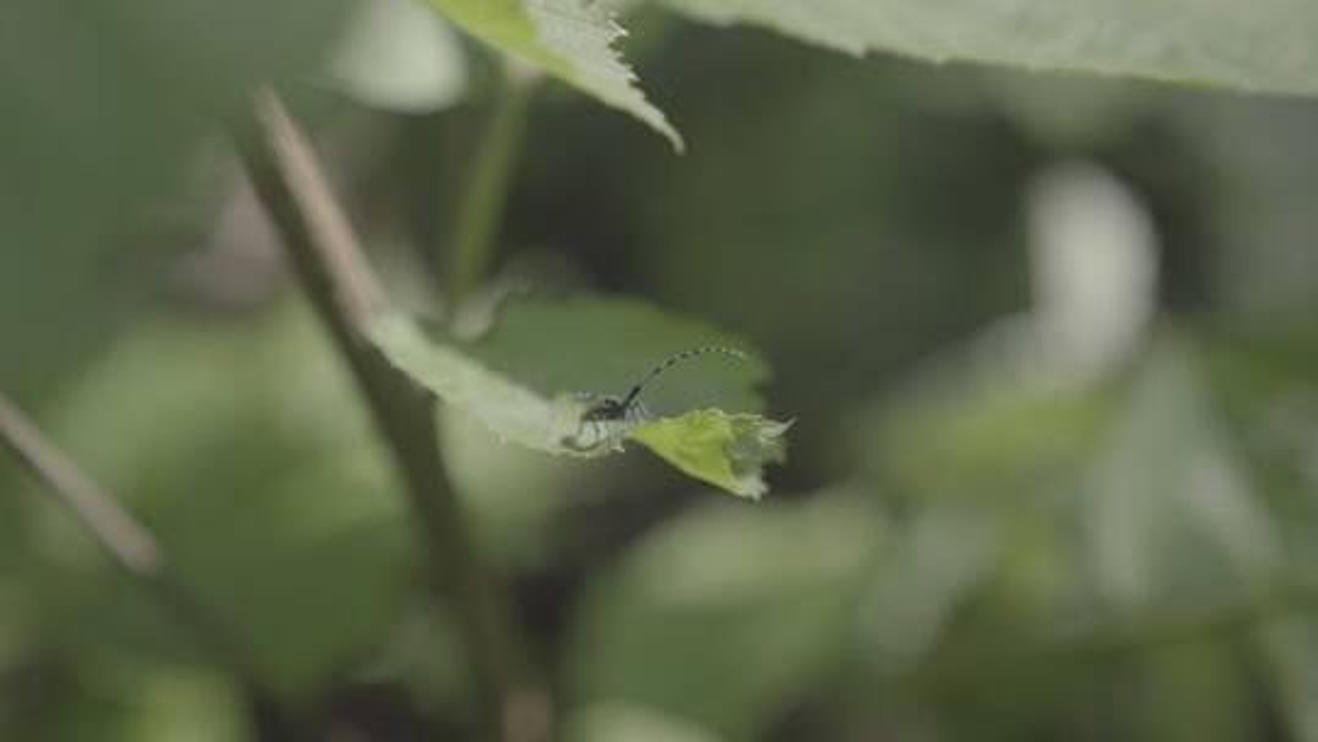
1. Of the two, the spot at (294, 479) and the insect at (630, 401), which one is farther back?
the spot at (294, 479)
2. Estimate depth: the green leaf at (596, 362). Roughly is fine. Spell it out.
nineteen inches
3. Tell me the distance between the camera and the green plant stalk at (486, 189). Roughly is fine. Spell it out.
twenty-two inches
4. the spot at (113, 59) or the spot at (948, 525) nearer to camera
the spot at (113, 59)
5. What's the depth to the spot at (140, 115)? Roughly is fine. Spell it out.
fifteen inches
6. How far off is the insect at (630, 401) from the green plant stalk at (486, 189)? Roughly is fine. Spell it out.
four inches
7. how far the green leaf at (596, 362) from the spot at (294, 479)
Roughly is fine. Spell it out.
eleven inches
